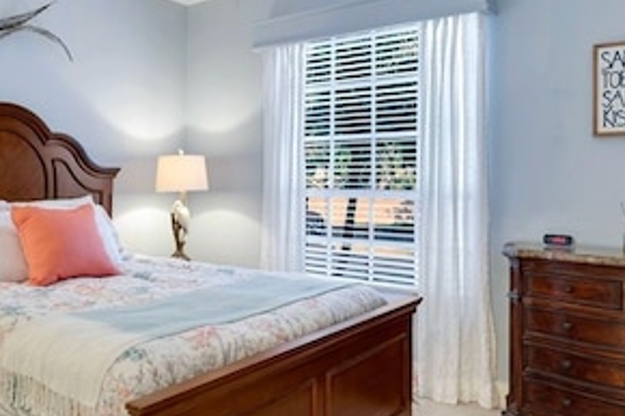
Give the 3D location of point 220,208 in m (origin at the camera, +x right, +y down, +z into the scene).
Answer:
(-0.78, -0.01, 4.84)

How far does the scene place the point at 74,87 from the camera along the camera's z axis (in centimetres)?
409

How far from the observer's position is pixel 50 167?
3.83 m

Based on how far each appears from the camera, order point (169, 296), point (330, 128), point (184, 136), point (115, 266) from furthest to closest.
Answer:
point (184, 136) → point (330, 128) → point (115, 266) → point (169, 296)

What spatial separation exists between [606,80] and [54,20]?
11.2 ft

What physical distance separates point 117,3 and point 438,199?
279 centimetres

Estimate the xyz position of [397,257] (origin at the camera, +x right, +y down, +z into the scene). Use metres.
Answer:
(0.53, 0.31, 4.03)

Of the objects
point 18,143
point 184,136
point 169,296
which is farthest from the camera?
point 184,136

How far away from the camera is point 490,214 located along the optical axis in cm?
367

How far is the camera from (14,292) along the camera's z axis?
8.15 feet

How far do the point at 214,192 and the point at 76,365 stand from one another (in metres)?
3.25

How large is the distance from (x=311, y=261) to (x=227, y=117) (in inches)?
54.8

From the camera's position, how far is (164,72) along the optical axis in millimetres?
4827

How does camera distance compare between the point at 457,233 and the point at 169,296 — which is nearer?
the point at 169,296

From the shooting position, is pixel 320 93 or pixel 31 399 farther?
pixel 320 93

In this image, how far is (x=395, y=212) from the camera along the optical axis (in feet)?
13.3

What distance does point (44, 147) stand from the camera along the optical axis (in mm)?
3784

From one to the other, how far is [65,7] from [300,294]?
2.84 meters

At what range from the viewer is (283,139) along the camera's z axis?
4387 millimetres

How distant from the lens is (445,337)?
373cm

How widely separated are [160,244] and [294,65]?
1.81 metres

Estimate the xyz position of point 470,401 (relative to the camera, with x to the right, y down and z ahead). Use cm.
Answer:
(89, 112, 369)

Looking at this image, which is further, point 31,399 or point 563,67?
point 563,67
